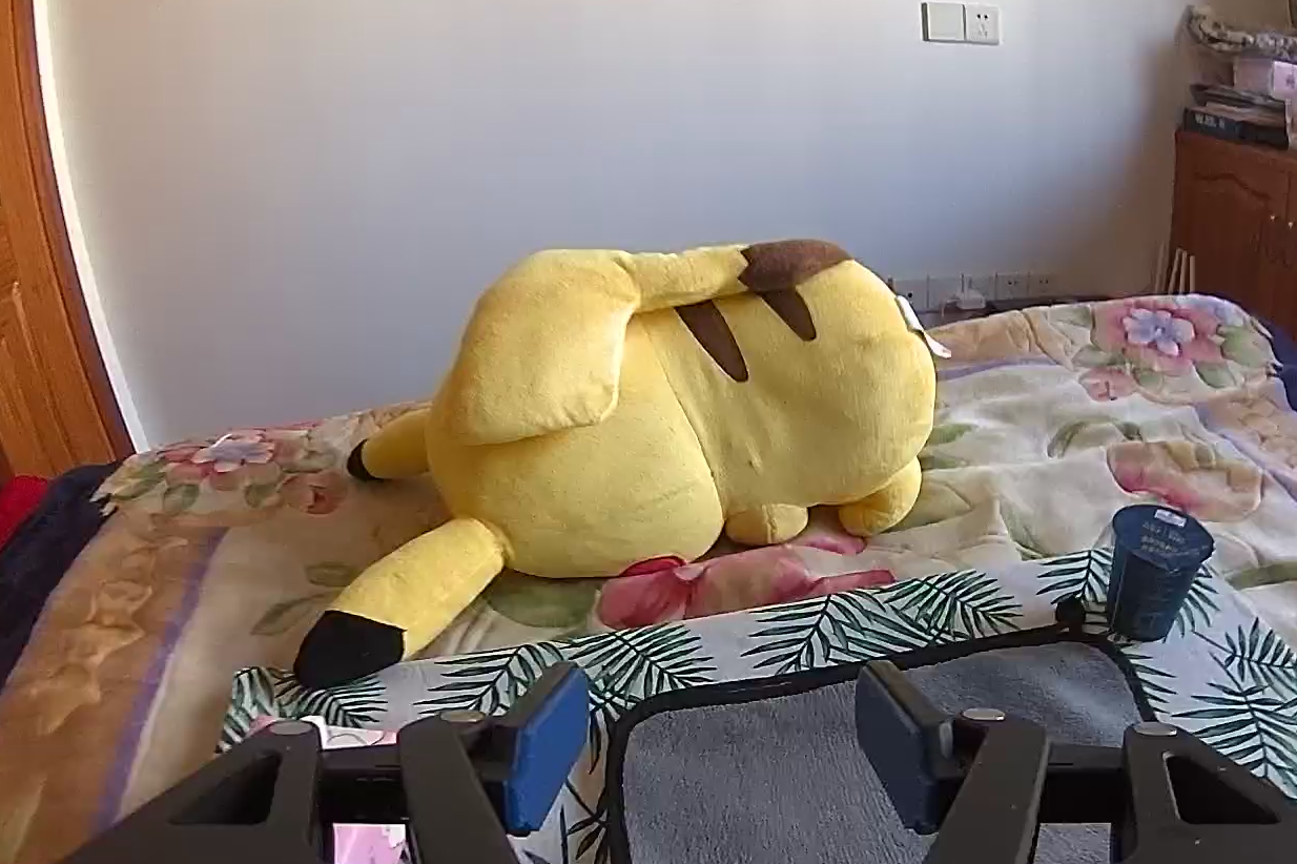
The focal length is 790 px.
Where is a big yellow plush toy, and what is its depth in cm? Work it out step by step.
Position in the image: (629, 408)
Endpoints: (540, 254), (628, 565)
Size in pixels = sqrt((628 - 540)**2 + (565 - 254)**2) = 323 px
Real size ~ 22.4 cm
Depth = focal length * real size / size in pixels = 790 * 22.4 / 323 = 54.8 cm
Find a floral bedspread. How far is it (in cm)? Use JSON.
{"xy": [1067, 412], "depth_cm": 72.2}
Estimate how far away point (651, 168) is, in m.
1.37
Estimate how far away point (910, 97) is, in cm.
136.3
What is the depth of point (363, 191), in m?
1.29
